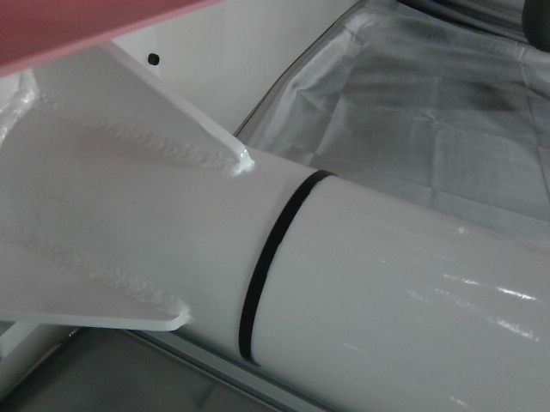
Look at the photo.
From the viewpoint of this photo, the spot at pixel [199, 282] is 20.0 cm away.
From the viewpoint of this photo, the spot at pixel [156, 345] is 37.5 cm away.
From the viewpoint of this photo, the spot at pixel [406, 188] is 60.1 cm away.
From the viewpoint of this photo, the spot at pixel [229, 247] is 19.6 cm away.
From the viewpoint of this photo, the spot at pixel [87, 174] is 21.8 cm away.
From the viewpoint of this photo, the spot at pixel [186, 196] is 20.7 cm away.
